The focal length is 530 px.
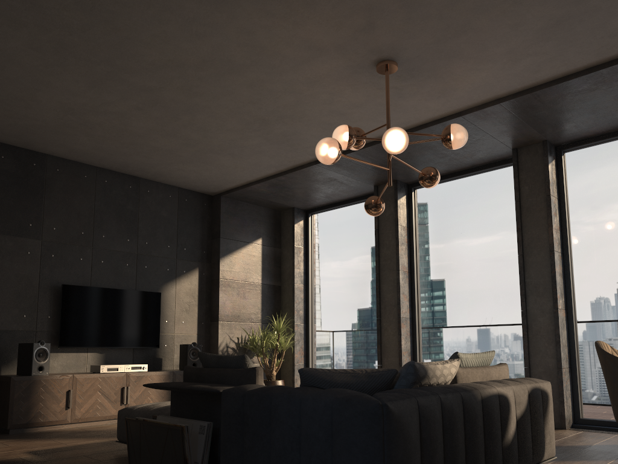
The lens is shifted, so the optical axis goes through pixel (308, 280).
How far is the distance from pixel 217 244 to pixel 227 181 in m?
0.96

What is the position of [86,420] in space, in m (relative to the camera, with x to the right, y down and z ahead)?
(-2.37, 1.49, 5.68)

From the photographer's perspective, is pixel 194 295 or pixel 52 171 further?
pixel 194 295

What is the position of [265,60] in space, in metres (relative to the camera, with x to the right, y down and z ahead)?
(-0.34, -1.74, 4.21)

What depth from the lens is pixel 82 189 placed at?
6417 mm

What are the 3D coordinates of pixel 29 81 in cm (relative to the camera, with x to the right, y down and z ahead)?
(-237, -169, 452)

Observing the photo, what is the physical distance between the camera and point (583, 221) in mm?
5637

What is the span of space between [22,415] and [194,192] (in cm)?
369

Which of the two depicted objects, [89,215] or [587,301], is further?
[89,215]

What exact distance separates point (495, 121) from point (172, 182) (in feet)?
13.7

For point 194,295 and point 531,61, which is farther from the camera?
point 194,295

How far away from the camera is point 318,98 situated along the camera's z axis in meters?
4.83

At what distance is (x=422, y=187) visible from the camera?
706 cm

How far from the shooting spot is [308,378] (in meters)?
2.74

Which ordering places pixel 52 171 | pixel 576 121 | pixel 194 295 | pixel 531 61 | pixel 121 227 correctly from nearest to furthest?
pixel 531 61
pixel 576 121
pixel 52 171
pixel 121 227
pixel 194 295

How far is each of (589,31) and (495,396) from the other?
2.77 meters

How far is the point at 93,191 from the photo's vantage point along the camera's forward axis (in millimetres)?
6515

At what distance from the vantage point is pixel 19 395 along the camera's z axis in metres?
5.23

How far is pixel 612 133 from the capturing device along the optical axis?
216 inches

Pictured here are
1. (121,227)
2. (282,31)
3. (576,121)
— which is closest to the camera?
(282,31)

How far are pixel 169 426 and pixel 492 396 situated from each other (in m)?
1.87

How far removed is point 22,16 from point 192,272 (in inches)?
164

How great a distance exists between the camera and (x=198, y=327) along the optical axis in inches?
293
